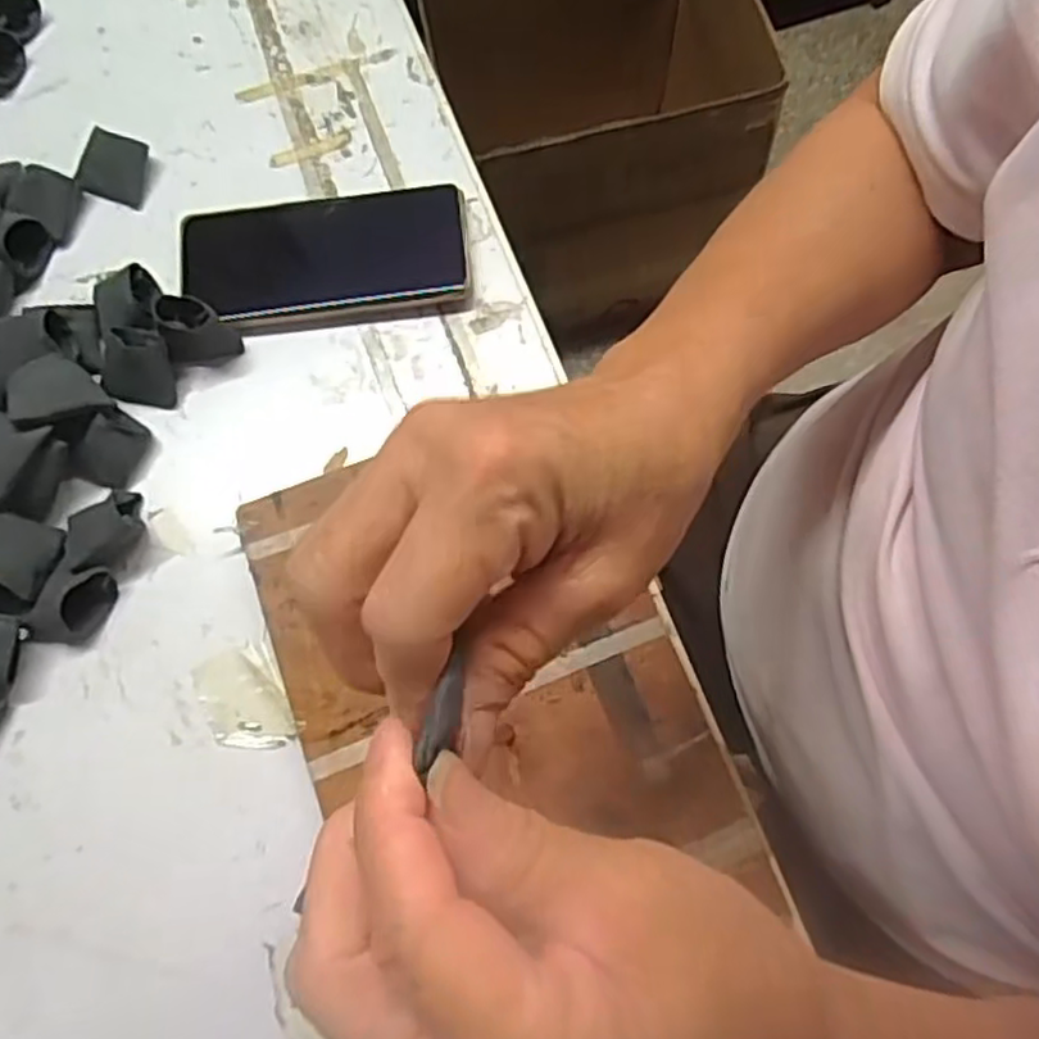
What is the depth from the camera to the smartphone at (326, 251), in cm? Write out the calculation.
Opposite edges: (179, 283), (468, 247)
Real span parallel to the image plane ≈ 16.5 cm
Span in pixels = √((468 − 179)² + (283 − 247)²) = 291 px
Focal length ≈ 850 px
Distance = focal length × real span / span in pixels = 850 × 16.5 / 291 = 48.2 cm
